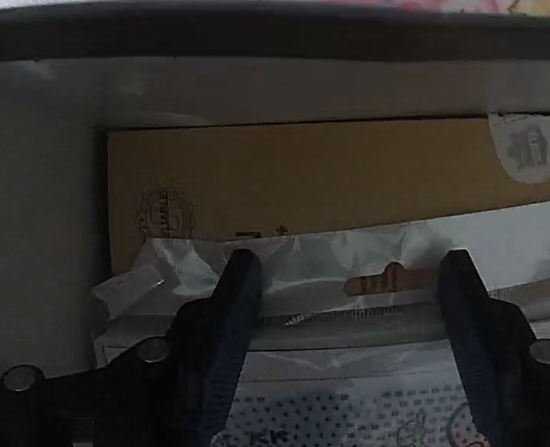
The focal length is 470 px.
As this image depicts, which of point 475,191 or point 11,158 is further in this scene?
point 475,191

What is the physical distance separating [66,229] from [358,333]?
0.080 m

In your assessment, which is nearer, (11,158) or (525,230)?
(11,158)

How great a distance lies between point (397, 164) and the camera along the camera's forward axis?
0.126m

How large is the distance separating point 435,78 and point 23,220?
90mm

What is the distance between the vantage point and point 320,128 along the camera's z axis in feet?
0.416

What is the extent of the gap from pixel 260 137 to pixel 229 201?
0.063 ft

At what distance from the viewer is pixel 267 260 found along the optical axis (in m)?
0.124

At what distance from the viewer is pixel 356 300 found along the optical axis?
0.122m

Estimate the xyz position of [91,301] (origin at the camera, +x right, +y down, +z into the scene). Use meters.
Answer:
(-0.053, 0.024, 0.126)

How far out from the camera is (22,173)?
93 millimetres

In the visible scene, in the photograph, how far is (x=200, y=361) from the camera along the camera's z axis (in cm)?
8.8

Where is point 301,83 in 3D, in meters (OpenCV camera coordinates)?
(0.004, -0.024, 0.076)

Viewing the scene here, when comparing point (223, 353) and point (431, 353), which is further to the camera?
point (431, 353)

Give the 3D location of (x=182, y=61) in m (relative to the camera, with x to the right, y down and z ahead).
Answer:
(-0.013, -0.022, 0.062)

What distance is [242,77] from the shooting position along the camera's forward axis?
0.073 metres

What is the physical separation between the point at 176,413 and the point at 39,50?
6.2 cm

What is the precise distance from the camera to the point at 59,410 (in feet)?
0.255

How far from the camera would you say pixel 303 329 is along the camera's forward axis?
12.2 centimetres

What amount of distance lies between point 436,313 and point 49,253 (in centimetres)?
10.0

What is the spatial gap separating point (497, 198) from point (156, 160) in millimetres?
99
